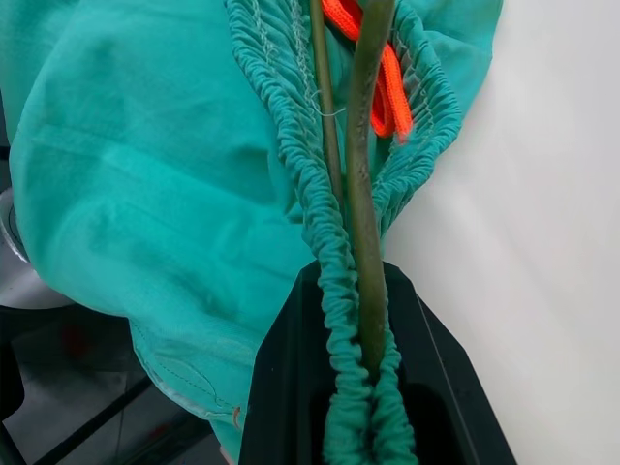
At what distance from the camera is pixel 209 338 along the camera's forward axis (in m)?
0.105

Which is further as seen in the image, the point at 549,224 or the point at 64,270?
the point at 549,224

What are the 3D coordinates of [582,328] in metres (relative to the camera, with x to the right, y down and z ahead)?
(0.137, 0.048, 0.186)

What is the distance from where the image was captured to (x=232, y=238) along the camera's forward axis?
4.55 inches

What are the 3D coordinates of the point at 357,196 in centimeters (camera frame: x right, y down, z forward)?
(0.9, -0.6, 6.8)

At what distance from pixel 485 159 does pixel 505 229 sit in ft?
0.115

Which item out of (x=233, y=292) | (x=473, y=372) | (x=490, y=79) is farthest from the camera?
(x=490, y=79)

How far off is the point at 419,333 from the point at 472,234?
13.0 centimetres

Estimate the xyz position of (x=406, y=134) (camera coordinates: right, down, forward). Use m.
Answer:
(0.028, -0.027, 0.105)

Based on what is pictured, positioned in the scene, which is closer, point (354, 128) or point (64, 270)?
point (354, 128)

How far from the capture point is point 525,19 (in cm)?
18.8

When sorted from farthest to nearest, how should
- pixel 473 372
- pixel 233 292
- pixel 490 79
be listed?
pixel 490 79 > pixel 233 292 > pixel 473 372

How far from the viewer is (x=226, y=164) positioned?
11.6cm

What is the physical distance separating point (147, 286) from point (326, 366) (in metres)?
0.071

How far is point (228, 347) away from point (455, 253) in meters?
0.120

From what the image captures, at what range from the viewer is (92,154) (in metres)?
0.120

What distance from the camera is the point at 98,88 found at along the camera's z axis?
0.118 meters

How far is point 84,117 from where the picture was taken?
0.390 feet

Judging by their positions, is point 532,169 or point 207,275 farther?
point 532,169

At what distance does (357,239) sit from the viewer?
6.7cm

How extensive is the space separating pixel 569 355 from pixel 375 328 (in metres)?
0.175

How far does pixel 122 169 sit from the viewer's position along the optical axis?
0.119 meters

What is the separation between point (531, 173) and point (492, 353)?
89 millimetres
